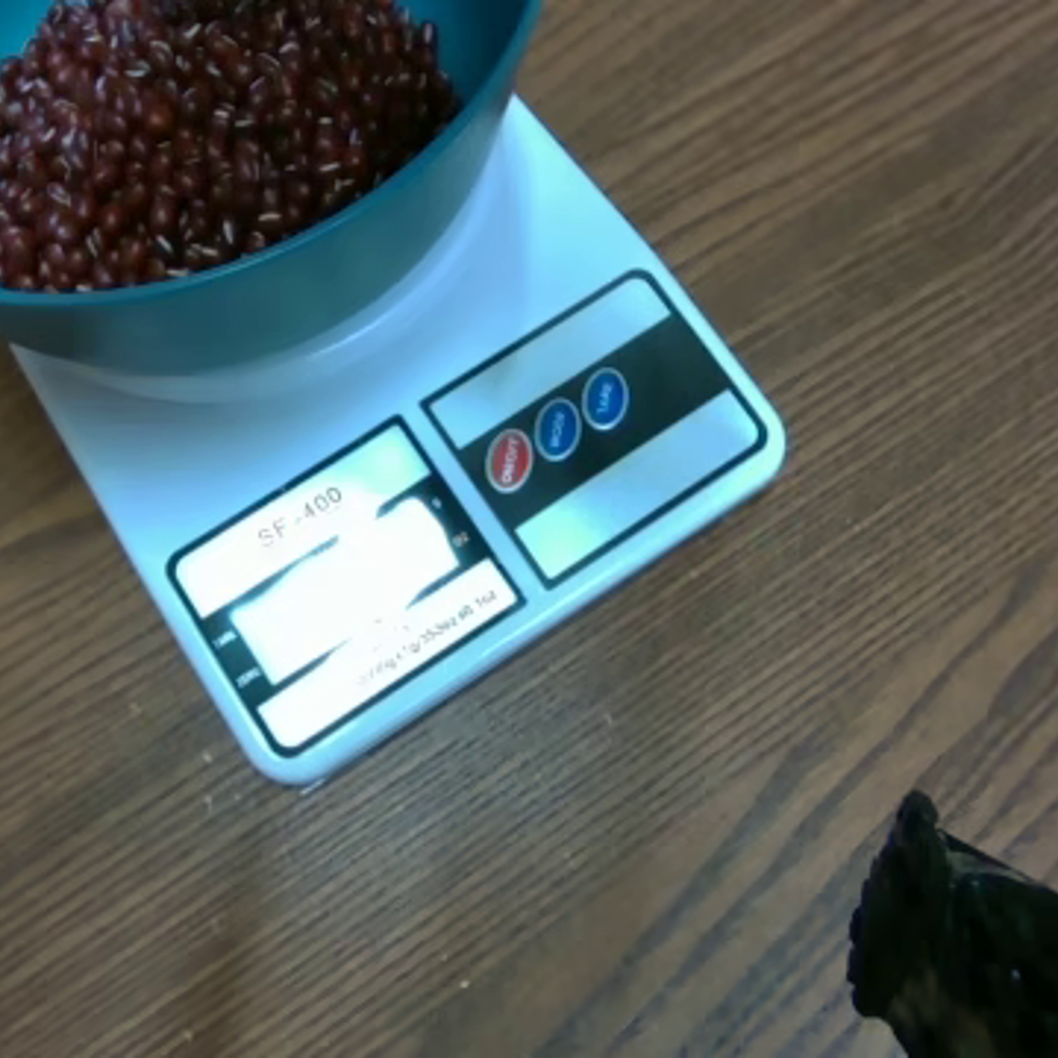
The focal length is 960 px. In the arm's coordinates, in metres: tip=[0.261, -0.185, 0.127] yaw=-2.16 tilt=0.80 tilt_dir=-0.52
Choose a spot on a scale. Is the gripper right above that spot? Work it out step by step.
Scale: at (362, 589)
Spot straight below the gripper: (463, 873)
Gap right in the image: about -0.023 m
Gap up in the image: about 0.064 m
Image right, in the arm's axes = (cos(yaw), sin(yaw)) = (cos(-2.16), sin(-2.16)) = (-0.556, -0.831)
Image up, in the arm's axes = (-sin(yaw), cos(yaw)) = (0.831, -0.556)
Move = gap right * image right + gap up * image up = -0.023 * (-0.556, -0.831) + 0.064 * (0.831, -0.556) = (0.066, -0.016) m
Goal = tip + move = (0.261, -0.185) + (0.066, -0.016) = (0.327, -0.201) m
Distance to move = sqrt(0.066^2 + (-0.016)^2) = 0.068 m
Lined up (within 0.02 m)? 0.068 >= 0.02, so no
